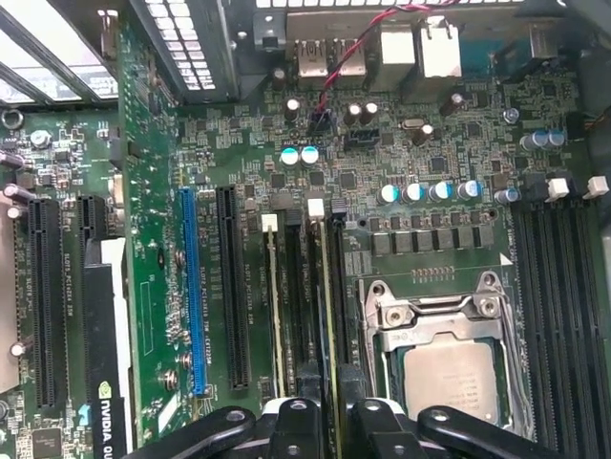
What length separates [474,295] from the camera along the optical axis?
0.180 metres

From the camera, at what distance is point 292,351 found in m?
0.173

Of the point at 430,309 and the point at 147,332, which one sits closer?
the point at 147,332

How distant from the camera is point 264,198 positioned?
180 mm

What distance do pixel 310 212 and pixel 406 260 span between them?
0.182ft

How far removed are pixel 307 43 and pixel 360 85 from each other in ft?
0.102

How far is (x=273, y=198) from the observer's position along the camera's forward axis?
0.578 ft

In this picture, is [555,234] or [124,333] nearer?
[124,333]

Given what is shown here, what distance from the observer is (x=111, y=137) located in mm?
176

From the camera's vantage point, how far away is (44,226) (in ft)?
0.541

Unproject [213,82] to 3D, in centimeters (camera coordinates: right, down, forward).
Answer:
(-3.9, -6.6, 16.3)

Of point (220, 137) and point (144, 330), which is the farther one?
point (220, 137)

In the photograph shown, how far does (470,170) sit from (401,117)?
44mm

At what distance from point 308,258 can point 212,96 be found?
8.8 centimetres

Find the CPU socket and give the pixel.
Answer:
[445,367]

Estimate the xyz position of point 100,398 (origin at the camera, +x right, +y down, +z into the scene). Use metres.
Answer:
(-0.056, 0.045, 0.103)

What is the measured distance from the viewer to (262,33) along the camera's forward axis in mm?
156

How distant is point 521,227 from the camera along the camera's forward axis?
0.606ft
